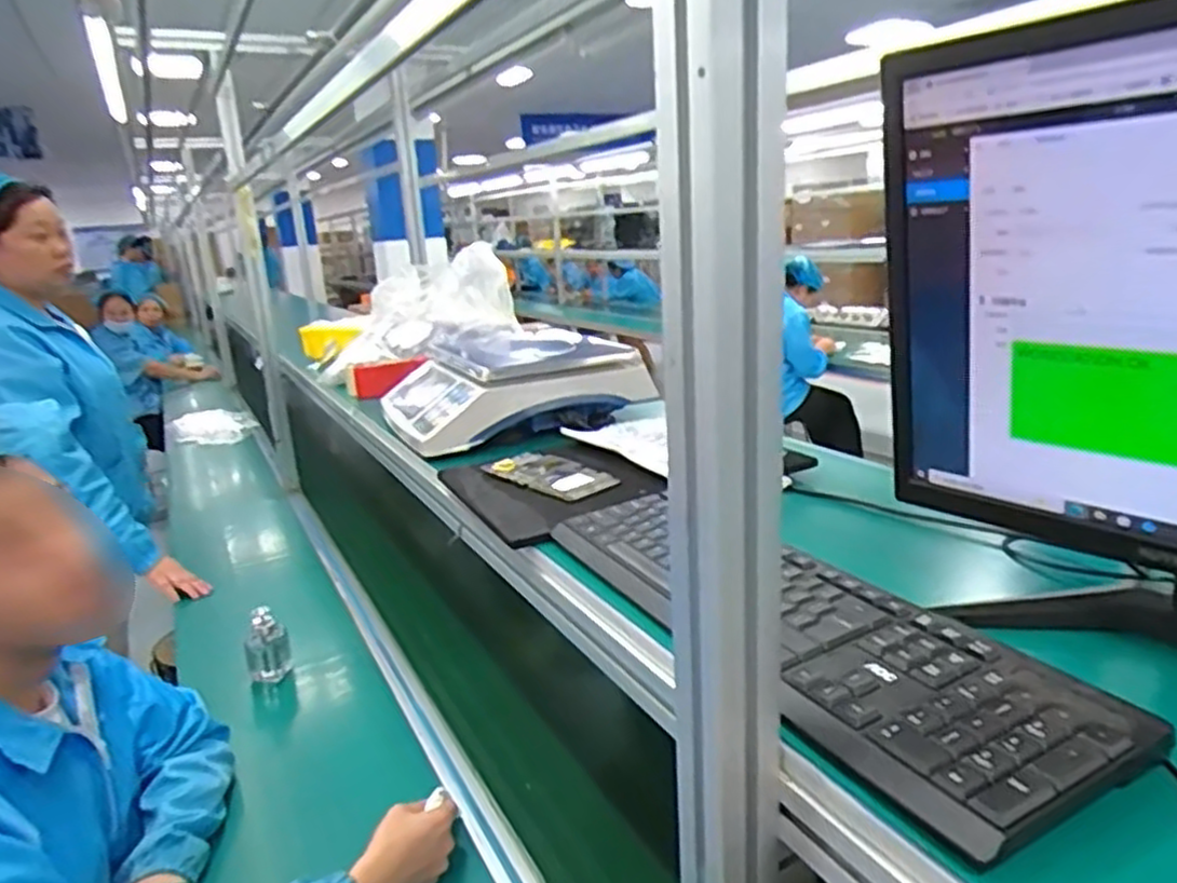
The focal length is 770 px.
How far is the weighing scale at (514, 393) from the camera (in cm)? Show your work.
Opposite edges: (381, 409), (639, 352)
True span ≈ 39.0 cm
Span in the image = sqrt((639 - 381)^2 + (409 - 352)^2) = 264 px
Distance from the camera = focal length * true span / span in the image = 770 * 39.0 / 264 = 113.8 cm
